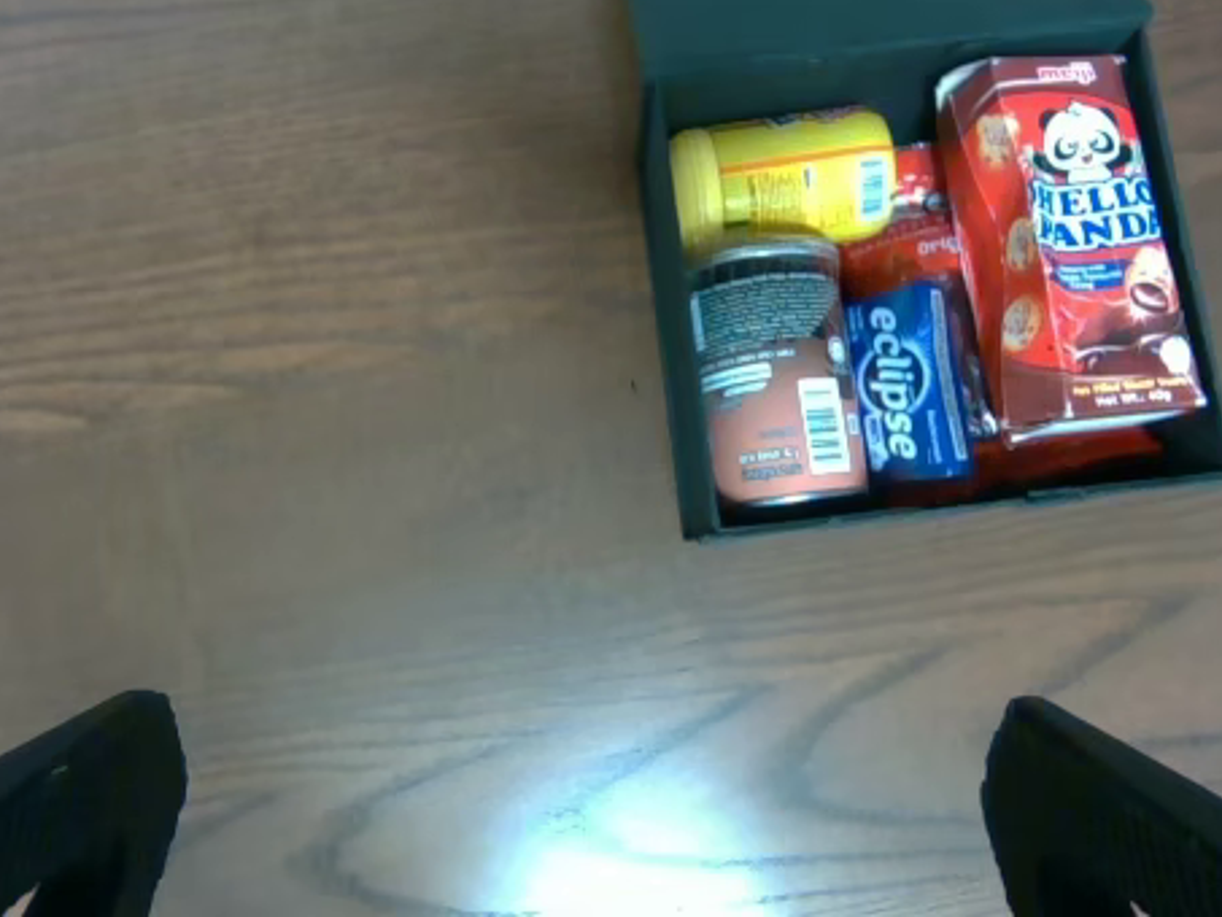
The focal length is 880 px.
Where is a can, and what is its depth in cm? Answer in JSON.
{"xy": [764, 287], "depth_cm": 33.9}
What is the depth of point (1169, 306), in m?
0.315
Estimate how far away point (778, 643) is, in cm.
39.0
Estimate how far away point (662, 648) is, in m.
0.391
